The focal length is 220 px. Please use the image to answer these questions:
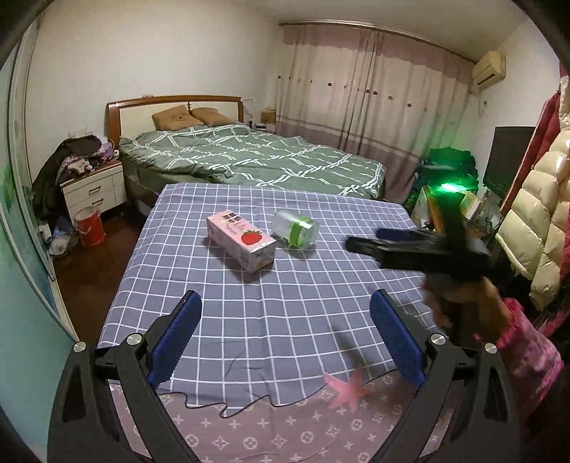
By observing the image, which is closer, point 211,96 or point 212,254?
point 212,254

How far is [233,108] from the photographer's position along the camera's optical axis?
2.601 meters

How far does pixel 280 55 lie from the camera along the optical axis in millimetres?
2646

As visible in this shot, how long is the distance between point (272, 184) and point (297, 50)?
2.990 meters

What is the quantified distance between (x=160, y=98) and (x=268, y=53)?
2.016 meters

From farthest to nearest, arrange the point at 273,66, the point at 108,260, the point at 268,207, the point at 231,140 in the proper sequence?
the point at 273,66 → the point at 231,140 → the point at 108,260 → the point at 268,207

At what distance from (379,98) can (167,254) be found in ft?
10.274

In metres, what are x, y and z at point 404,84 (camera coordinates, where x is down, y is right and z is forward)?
(-1.992, 1.615, 2.061)

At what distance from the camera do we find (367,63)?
84.93 inches

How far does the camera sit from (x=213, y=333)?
0.219 metres

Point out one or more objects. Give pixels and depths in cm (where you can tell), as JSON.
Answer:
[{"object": "pink strawberry milk carton", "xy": [242, 240], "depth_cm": 30.6}, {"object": "green quilt", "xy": [257, 160], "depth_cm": 137.3}, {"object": "black cable", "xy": [224, 416]}, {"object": "red bucket", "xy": [89, 226]}, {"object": "blue checked cloth", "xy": [285, 313], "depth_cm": 25.9}, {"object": "green label", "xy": [296, 228], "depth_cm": 35.8}]

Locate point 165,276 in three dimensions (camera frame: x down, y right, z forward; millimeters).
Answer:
(59, -165, 273)

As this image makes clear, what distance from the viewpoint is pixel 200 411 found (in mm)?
141

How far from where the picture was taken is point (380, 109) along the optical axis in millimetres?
2400

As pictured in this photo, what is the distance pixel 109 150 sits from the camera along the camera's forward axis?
4.437 ft

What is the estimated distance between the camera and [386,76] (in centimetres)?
213.4

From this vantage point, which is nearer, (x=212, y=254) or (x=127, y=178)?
(x=212, y=254)

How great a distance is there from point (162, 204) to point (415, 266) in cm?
46.6
